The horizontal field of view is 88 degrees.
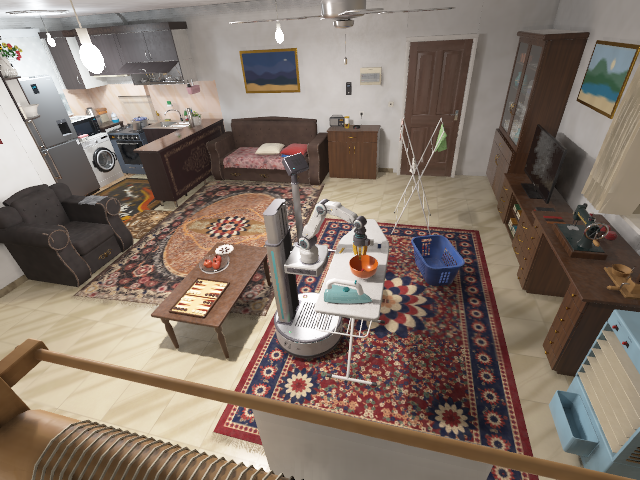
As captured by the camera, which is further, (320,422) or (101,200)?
(101,200)

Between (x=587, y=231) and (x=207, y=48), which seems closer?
(x=587, y=231)

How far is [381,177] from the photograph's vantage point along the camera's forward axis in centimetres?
575.8

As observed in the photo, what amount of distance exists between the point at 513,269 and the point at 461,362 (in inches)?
57.18

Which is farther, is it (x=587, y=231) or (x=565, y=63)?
(x=565, y=63)

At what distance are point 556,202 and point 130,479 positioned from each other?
4.208 meters

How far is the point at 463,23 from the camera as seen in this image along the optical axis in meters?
4.541

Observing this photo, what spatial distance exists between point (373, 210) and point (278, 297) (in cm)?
261.6

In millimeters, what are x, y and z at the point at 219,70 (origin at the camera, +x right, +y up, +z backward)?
(-1731, 2919, -5718)

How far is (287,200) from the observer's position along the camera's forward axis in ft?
17.026

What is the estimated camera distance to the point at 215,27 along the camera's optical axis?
5363 mm

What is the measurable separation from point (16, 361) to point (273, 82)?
229.68 inches

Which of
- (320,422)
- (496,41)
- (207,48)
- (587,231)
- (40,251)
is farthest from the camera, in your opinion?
(207,48)

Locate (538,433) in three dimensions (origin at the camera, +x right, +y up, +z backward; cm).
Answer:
(139.4, -123.4, -211.8)

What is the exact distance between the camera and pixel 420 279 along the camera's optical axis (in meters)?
3.431

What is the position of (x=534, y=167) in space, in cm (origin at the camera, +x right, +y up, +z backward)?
(242.8, 82.1, -375.8)

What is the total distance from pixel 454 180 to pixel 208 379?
470.8cm

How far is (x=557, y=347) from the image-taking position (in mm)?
2384

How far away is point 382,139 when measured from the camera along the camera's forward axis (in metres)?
5.651

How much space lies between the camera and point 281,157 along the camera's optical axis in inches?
217.38

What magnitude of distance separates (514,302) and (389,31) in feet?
13.338

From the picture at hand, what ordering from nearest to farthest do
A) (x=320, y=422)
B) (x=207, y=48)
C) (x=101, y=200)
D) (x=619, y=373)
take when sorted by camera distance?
(x=320, y=422) → (x=619, y=373) → (x=101, y=200) → (x=207, y=48)

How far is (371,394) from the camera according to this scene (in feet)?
7.873
